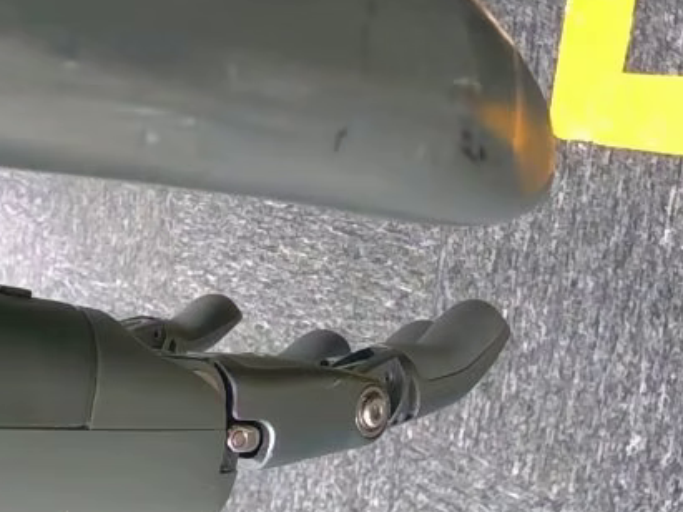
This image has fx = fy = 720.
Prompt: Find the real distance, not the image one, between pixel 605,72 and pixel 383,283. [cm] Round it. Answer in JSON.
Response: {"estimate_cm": 30}

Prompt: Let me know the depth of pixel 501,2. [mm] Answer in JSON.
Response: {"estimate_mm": 630}

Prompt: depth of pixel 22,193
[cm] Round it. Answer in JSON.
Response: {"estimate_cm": 129}

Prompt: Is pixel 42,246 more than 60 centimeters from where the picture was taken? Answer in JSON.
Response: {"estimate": true}

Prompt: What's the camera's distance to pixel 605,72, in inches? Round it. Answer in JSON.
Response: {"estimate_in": 23}

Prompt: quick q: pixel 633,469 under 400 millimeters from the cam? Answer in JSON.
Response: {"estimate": false}

